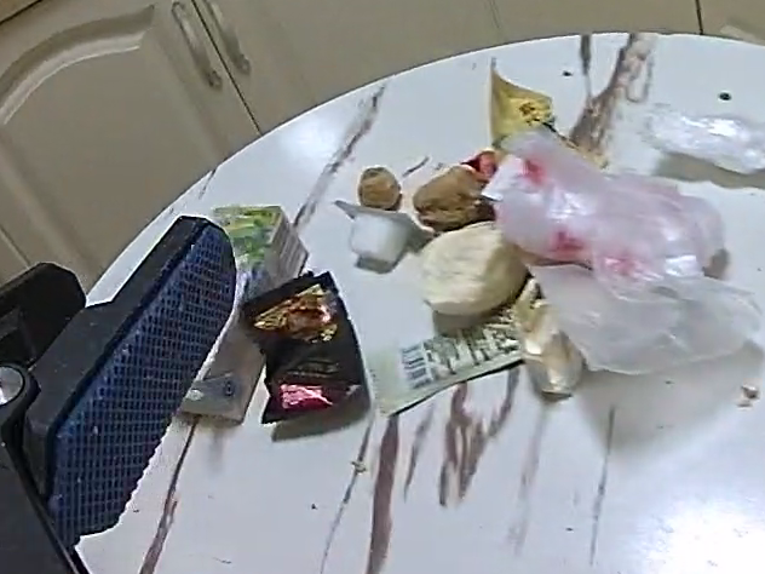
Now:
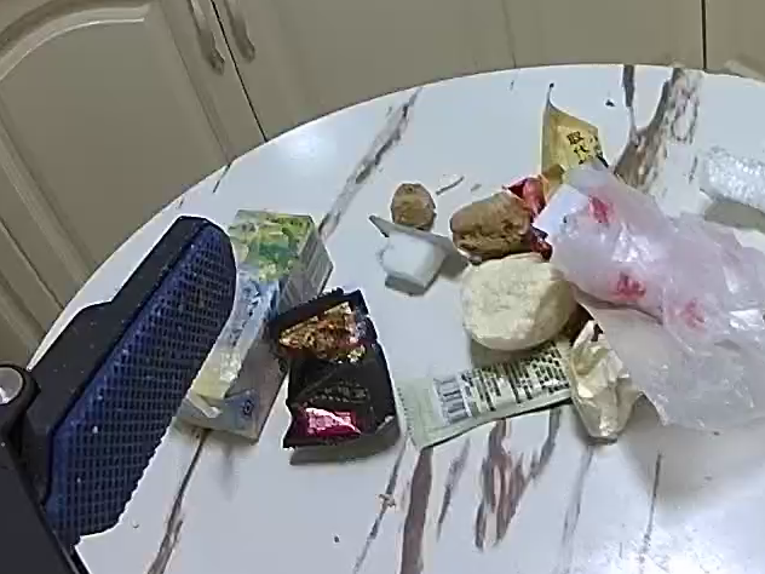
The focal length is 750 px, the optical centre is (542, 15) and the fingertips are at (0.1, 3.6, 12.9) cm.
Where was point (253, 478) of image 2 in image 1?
[238, 456]
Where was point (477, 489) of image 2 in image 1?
[440, 450]
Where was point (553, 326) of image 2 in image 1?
[505, 289]
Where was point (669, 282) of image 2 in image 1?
[600, 234]
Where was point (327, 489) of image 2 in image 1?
[304, 460]
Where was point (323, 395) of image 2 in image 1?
[297, 372]
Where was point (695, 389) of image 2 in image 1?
[628, 336]
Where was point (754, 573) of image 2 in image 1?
[708, 519]
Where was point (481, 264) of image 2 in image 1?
[439, 236]
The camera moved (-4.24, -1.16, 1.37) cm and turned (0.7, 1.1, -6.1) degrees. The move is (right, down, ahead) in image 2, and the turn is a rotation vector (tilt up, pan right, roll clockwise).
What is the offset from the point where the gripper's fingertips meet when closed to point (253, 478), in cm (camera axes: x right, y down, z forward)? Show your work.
In image 1: (238, 456)
Lens distortion: too large to triangulate
Depth by eye ~ 27.4 cm
Right of the camera ~ -13.1 cm
Down from the camera ~ 21.1 cm
Offset = (right, down, depth) - fingertips = (-13.1, 21.1, 27.4) - (0.1, 3.6, 12.9) = (-13.2, 17.5, 14.5) cm
Between the fingers? no
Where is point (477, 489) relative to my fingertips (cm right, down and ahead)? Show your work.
In image 1: (440, 450)
Lens distortion: too large to triangulate
Depth by eye ~ 26.7 cm
Right of the camera ~ -2.7 cm
Down from the camera ~ 19.8 cm
Offset = (right, down, depth) - fingertips = (-2.7, 19.8, 26.7) - (0.1, 3.6, 12.9) = (-2.8, 16.2, 13.8) cm
Between the fingers? no
